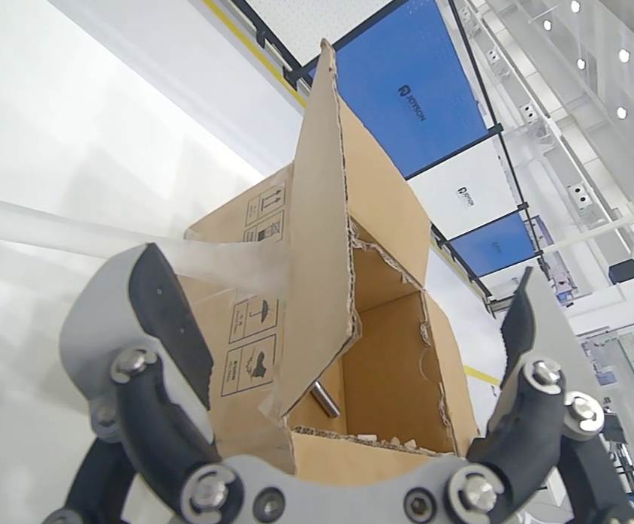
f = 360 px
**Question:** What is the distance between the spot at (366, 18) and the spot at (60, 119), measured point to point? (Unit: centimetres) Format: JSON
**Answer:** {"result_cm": 230.5}

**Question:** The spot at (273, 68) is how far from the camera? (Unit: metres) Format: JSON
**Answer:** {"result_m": 2.283}

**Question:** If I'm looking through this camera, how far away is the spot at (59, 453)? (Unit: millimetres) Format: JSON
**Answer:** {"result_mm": 250}

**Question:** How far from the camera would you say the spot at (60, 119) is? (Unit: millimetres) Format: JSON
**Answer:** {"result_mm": 340}

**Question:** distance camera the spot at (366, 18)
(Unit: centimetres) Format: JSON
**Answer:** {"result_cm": 211.7}

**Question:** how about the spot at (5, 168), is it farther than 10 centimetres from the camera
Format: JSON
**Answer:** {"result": true}

